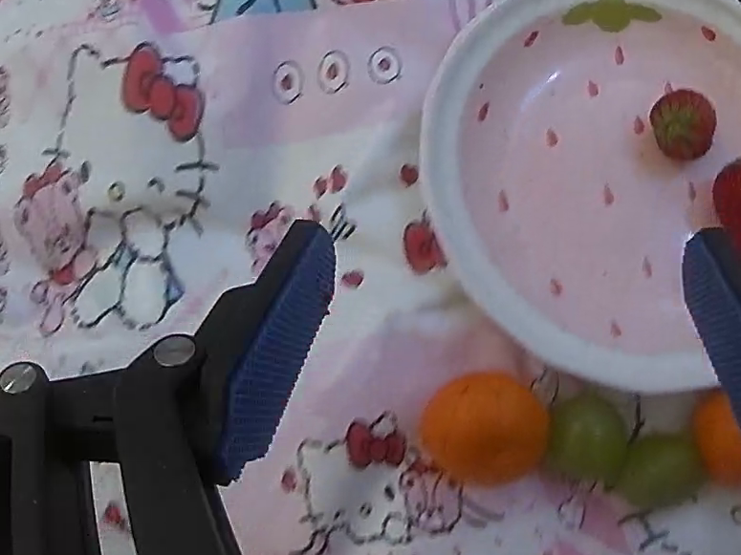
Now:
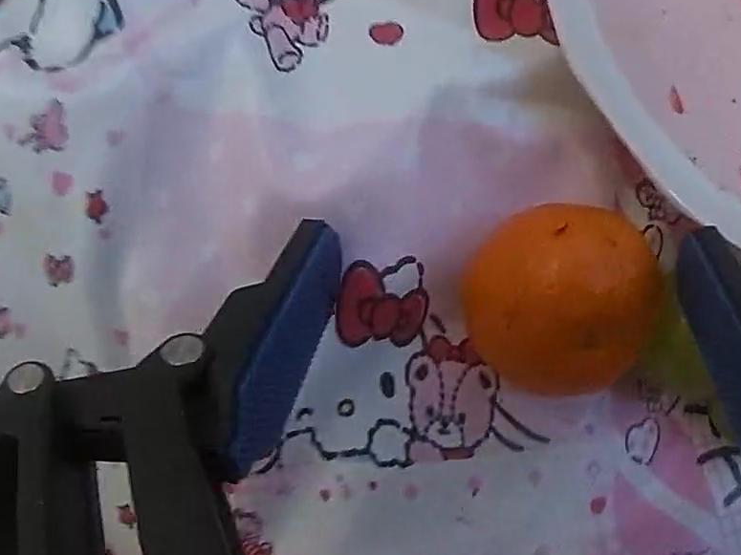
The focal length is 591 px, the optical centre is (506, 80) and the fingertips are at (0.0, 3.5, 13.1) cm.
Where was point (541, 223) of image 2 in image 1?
[455, 387]
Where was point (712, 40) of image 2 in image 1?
[582, 234]
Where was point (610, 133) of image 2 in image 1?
[500, 326]
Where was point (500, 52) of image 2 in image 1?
[427, 279]
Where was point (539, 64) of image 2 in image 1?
[453, 284]
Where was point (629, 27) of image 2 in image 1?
[513, 244]
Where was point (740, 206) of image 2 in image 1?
[610, 353]
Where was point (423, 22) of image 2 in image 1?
[374, 268]
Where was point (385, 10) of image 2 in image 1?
[349, 264]
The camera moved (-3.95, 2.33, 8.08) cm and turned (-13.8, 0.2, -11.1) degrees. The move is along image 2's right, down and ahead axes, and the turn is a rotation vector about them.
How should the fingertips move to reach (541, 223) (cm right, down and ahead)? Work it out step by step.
In image 1: (455, 387)
Lens distortion: too large to triangulate
Estimated depth ≈ 11.5 cm
Right of the camera = (x - centre x) · depth / focal length = (541 - 506) · 11.5 / 591 = 0.7 cm
Down from the camera = (y - centre y) · depth / focal length = (223 - 80) · 11.5 / 591 = 2.8 cm
Offset = (right, down, depth) - fingertips = (0.7, 2.8, 11.5) - (0.0, 3.5, 13.1) = (0.7, -0.7, -1.6) cm
Would closing now pinch that exact spot? maybe
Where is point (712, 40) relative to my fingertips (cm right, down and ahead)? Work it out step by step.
In image 1: (582, 234)
Lens distortion: small
With the camera's turn undone = (582, 234) rotated by (13.8, -0.2, 11.1) degrees = (561, 100)
Shift in x = 561 - 712 = -151 px
Pixels from centre = 561 - 506 = 55 px
Depth = (focal length · move right - pixels from centre · move ahead) / shift = (591 · (-3.95) - 55 · 8.08) / (-151) = (-2334.45 - 444.4) / (-151) = -2778.85 / (-151) = 18.4 cm
Right of the camera ≈ 6.7 cm
Down from the camera ≈ -1.3 cm
Offset = (right, down, depth) - fingertips = (6.7, -1.3, 18.4) - (0.0, 3.5, 13.1) = (6.7, -4.8, 5.3) cm
Would closing now pinch that exact spot? no
